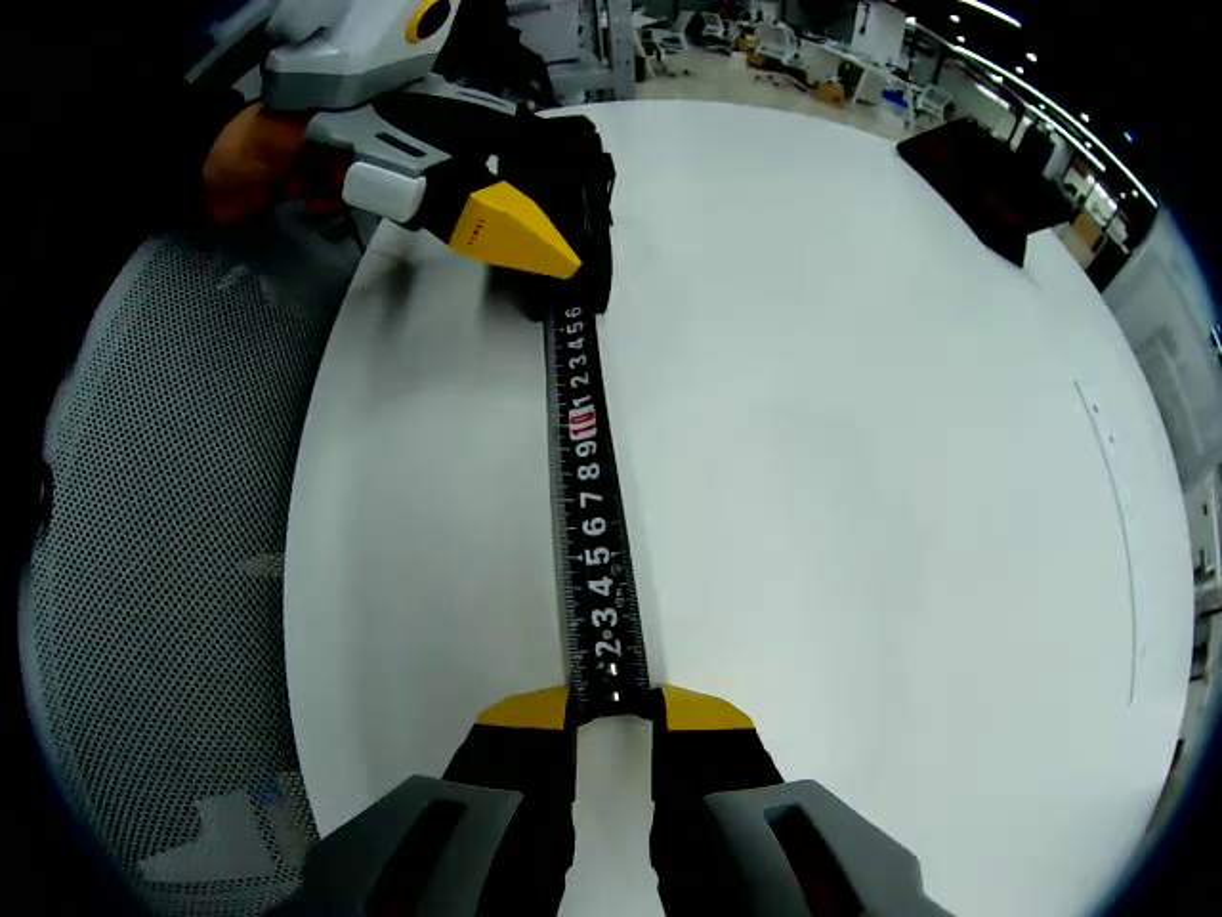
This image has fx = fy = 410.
object width the tape measure ... 0.022 m
